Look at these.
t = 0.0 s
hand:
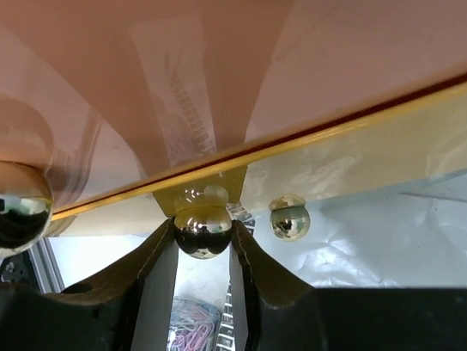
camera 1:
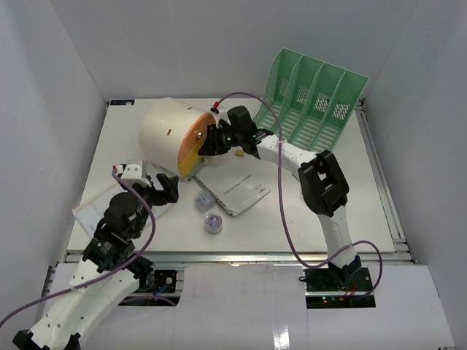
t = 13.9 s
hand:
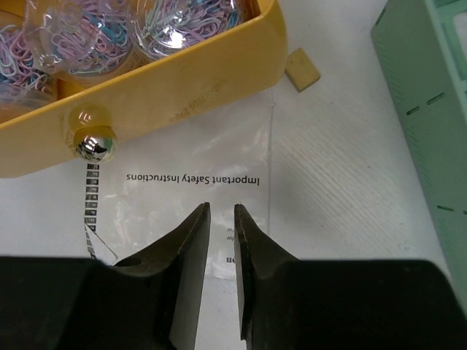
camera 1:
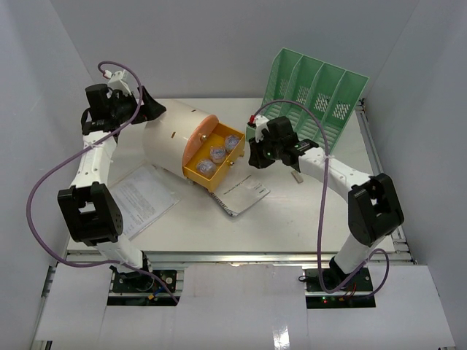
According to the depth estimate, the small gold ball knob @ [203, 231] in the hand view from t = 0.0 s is 12.3 centimetres from the camera.
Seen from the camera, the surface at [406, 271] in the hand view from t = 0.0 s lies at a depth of 20.2 centimetres.
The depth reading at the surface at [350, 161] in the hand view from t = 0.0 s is 9.9 centimetres.
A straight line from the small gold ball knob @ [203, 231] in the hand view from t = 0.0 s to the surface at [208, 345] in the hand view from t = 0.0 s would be 16.3 centimetres long.
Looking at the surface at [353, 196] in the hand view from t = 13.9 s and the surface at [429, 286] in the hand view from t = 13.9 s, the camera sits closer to the surface at [429, 286] in the hand view from t = 13.9 s.
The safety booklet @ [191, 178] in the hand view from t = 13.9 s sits 28.4 centimetres from the camera.
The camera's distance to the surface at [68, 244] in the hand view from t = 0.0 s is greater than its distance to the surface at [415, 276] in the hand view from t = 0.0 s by 22.2 centimetres.
